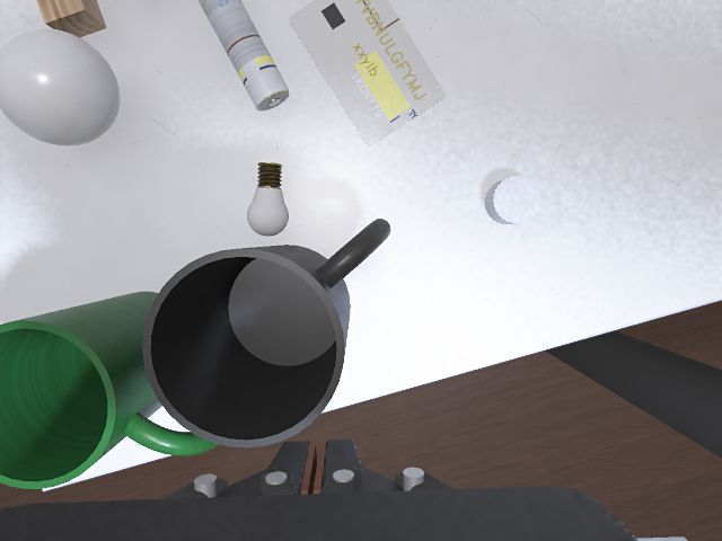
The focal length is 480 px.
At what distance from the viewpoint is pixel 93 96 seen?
23.5 cm

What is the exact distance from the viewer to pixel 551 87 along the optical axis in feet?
0.904

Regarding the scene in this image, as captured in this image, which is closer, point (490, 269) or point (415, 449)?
point (490, 269)

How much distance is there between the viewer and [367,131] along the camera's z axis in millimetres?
276

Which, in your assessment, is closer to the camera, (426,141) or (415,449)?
(426,141)

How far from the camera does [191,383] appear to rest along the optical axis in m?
0.200

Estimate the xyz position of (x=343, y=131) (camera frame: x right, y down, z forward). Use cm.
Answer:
(-1.0, -8.1, 27.7)

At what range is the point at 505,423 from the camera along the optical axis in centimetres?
111.2

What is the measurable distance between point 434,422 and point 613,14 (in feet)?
3.205

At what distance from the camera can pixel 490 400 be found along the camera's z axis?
110.9 centimetres

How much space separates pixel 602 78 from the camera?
0.275 m

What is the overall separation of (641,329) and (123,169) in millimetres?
1150

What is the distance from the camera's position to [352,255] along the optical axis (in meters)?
0.188

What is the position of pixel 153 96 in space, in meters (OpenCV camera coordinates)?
(-0.119, -0.101, 0.275)

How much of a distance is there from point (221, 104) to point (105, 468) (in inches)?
9.03

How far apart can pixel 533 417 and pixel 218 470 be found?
746 mm
